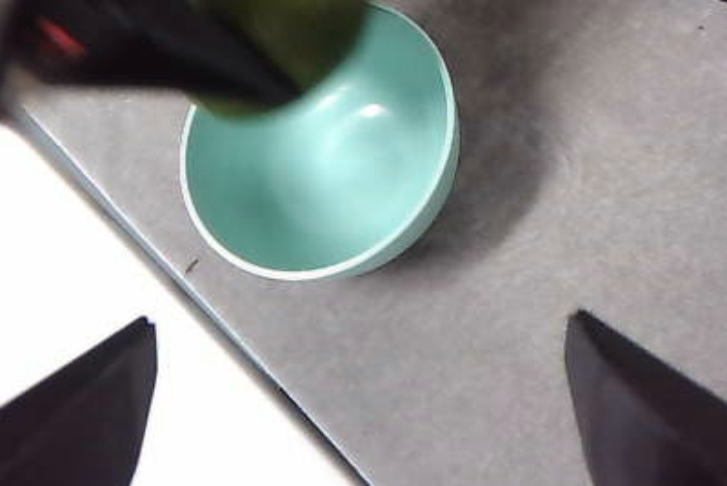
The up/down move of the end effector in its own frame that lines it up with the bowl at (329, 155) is 7 centimeters down.
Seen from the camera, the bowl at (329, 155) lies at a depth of 38 centimeters.
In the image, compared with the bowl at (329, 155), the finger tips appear lower.
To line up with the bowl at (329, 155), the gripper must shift left.
